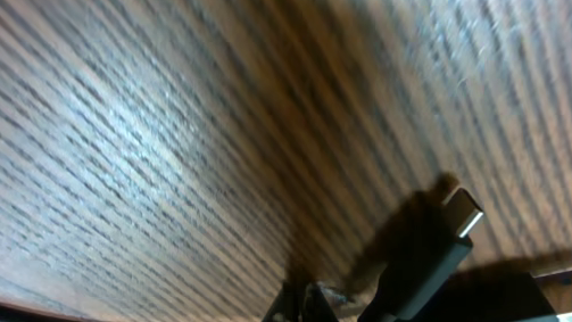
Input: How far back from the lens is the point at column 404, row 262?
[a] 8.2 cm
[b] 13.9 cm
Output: [a] 8.2 cm
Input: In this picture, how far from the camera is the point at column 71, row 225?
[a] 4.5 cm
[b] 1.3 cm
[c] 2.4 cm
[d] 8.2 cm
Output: [d] 8.2 cm
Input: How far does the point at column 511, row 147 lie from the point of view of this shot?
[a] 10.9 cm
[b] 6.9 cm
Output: [b] 6.9 cm
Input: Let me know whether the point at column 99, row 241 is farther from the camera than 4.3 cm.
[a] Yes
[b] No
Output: [a] Yes
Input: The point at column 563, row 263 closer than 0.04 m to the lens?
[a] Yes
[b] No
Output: [b] No
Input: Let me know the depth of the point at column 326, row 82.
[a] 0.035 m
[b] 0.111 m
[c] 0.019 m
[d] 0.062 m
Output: [d] 0.062 m
